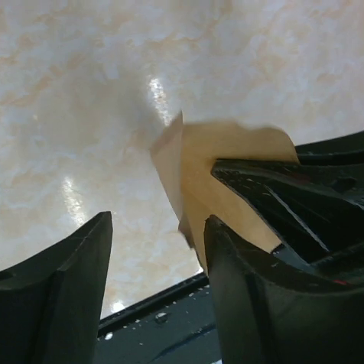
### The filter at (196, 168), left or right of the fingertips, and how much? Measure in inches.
0.9 right

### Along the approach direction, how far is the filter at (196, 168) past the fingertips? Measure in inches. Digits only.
1.6

